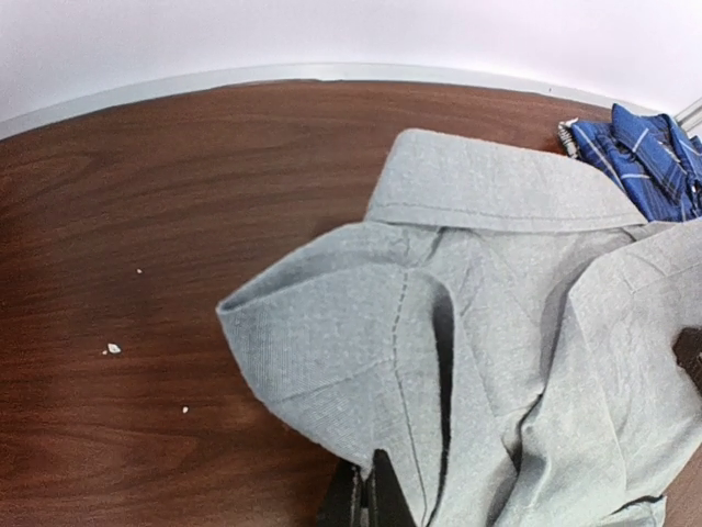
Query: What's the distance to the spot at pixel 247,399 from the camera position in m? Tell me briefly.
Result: From the viewpoint of this photo, the spot at pixel 247,399 is 0.188 m away.
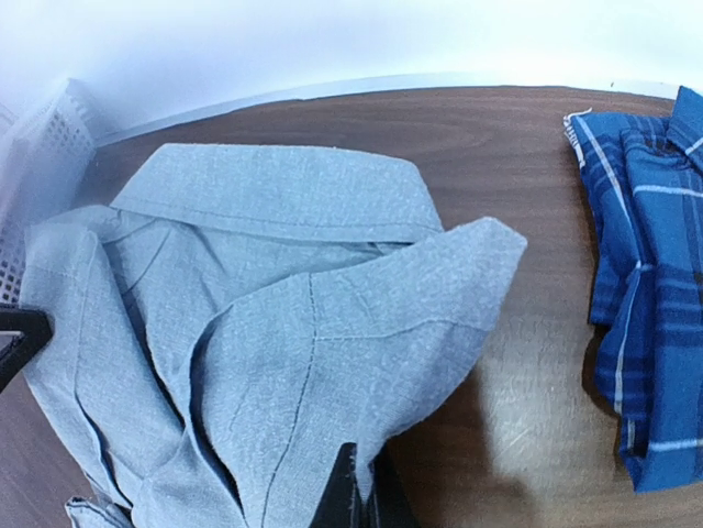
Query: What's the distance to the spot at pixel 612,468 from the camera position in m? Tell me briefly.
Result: From the viewpoint of this photo, the spot at pixel 612,468 is 0.138 m away.
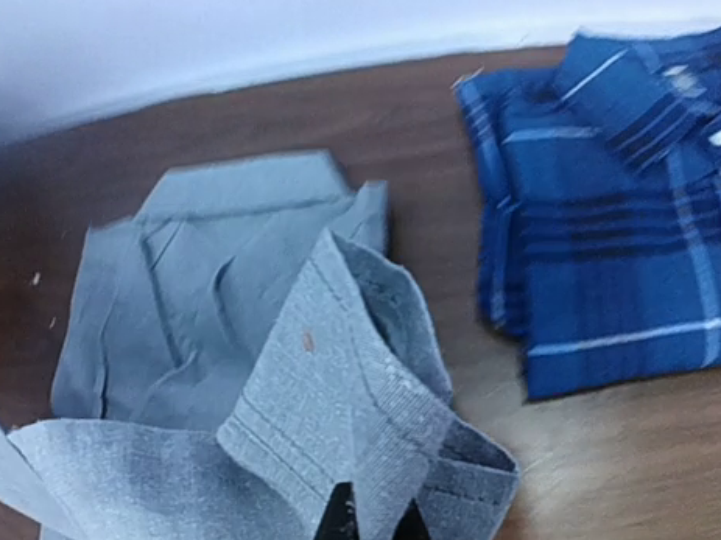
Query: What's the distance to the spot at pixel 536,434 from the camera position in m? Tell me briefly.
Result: From the viewpoint of this photo, the spot at pixel 536,434 is 0.264 m away.
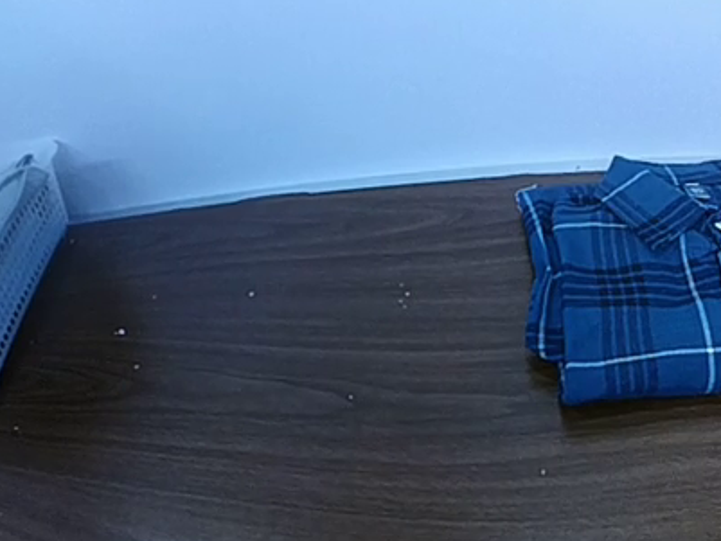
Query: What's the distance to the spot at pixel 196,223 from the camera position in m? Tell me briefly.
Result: From the viewpoint of this photo, the spot at pixel 196,223 is 0.641 m away.
